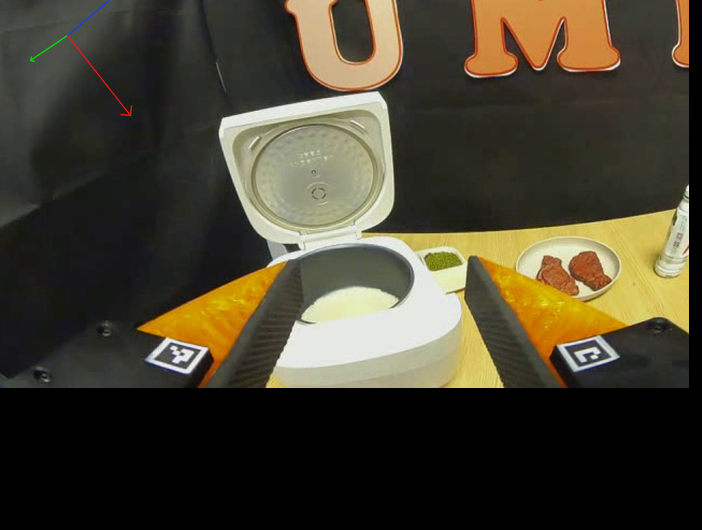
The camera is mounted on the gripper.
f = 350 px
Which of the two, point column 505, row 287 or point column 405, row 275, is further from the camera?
point column 405, row 275

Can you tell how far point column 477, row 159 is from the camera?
75.3cm

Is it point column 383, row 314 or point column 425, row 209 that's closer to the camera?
point column 383, row 314

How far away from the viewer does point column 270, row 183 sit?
51.6cm

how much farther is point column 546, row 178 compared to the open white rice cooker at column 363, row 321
33.9cm

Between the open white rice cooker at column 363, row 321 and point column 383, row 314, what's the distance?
2.4cm

